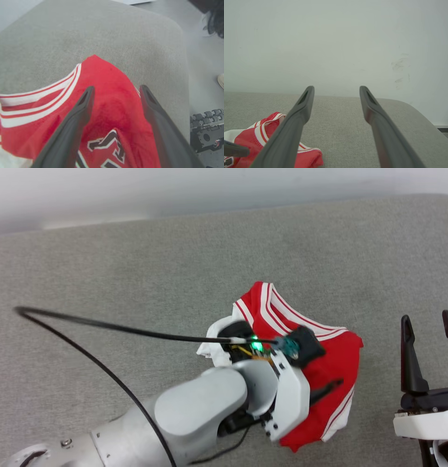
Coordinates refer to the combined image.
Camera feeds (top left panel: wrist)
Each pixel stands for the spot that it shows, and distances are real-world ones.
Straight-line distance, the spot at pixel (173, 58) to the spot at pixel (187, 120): one hundred fifty-seven millimetres.
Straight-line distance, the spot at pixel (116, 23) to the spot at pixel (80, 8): one hundred twenty-four millimetres.
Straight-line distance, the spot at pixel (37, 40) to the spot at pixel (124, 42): one hundred ninety-five millimetres.
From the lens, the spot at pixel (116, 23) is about three hundred sixteen millimetres away.
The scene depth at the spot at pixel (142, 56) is two hundred sixty-four millimetres.
